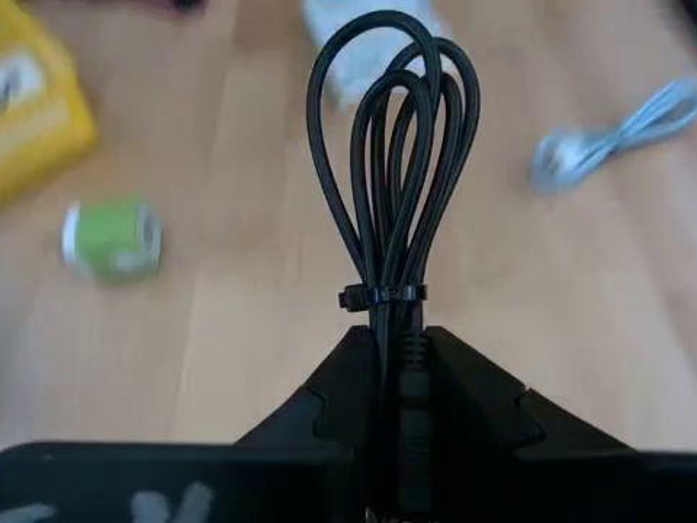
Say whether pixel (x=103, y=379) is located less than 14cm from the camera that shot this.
No.
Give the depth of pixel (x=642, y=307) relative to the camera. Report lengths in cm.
About 22.7cm.
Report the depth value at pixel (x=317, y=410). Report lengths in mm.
About 65mm.
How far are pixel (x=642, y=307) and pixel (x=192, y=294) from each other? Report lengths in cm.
About 22.6cm.
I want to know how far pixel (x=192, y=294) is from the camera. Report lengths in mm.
About 249mm.
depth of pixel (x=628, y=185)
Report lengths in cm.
About 26.7cm.
